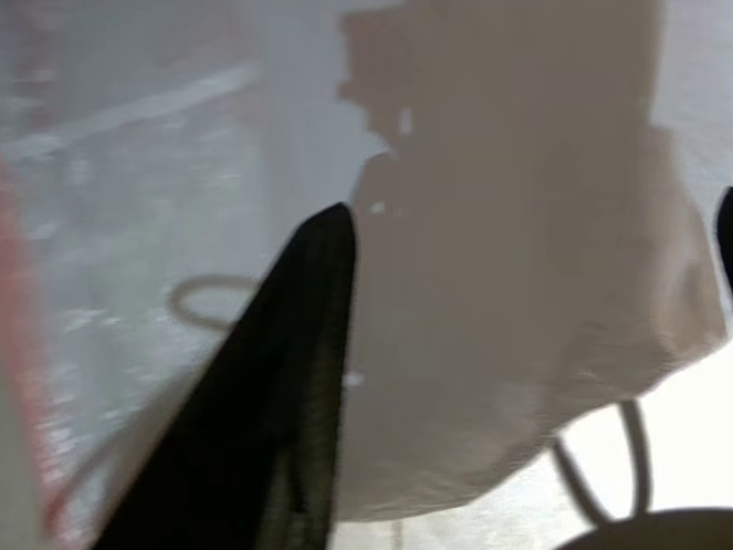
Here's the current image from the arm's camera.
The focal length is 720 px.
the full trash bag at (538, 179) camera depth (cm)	35
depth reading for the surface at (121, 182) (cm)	43
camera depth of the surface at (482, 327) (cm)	36
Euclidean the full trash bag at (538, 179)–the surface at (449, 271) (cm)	6
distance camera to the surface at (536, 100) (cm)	35
